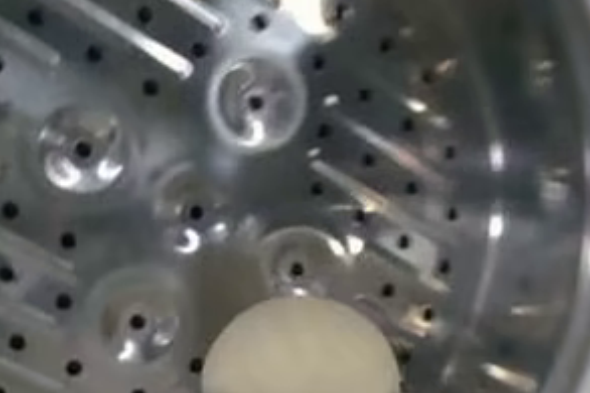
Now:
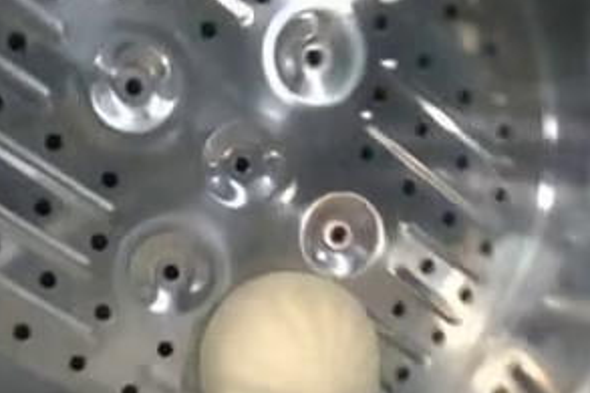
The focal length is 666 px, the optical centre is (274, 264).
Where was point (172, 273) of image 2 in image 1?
[138, 322]
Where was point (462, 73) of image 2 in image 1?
[402, 102]
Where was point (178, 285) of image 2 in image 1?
[145, 333]
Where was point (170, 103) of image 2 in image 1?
[120, 162]
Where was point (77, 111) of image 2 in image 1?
[30, 179]
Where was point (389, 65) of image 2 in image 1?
[331, 102]
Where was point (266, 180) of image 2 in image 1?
[221, 225]
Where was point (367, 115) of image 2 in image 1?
[314, 152]
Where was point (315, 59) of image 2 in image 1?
[257, 104]
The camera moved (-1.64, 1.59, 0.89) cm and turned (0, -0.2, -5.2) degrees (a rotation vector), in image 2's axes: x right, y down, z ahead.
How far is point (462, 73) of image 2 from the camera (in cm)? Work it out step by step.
Match in image 1: (402, 102)
Lens distortion: small
Corrected for the turn = (402, 102) rotated by (0, 0.2, 5.2) degrees = (419, 114)
Parallax in x = 419 - 462 = -43 px
Pixels from centre = 419 - 274 = 145 px
Depth = (focal length · move right - pixels from centre · move ahead) / parallax = (666 · (-1.64) - 145 · 0.89) / (-43) = (-1092.24 - 129.05) / (-43) = -1221.29 / (-43) = 28.4 cm
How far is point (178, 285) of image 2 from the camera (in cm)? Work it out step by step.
Match in image 1: (145, 333)
Lens distortion: small
Corrected for the turn = (145, 333) rotated by (0, 0.2, 5.2) degrees = (142, 321)
Parallax in x = 142 - 178 = -36 px
Pixels from centre = 142 - 274 = -132 px
Depth = (focal length · move right - pixels from centre · move ahead) / parallax = (666 · (-1.64) - (-132) · 0.89) / (-36) = (-1092.24 - (-117.48)) / (-36) = -974.76 / (-36) = 27.1 cm
